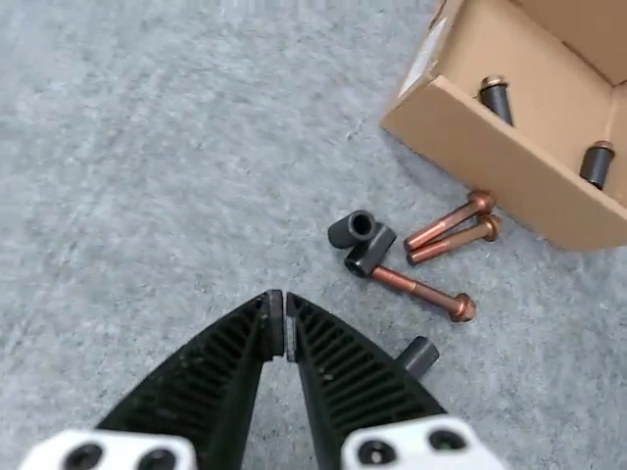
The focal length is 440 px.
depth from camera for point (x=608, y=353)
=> Approx. 31.2 centimetres
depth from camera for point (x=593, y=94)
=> Approx. 34.9 centimetres
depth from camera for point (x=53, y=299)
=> Approx. 22.1 centimetres
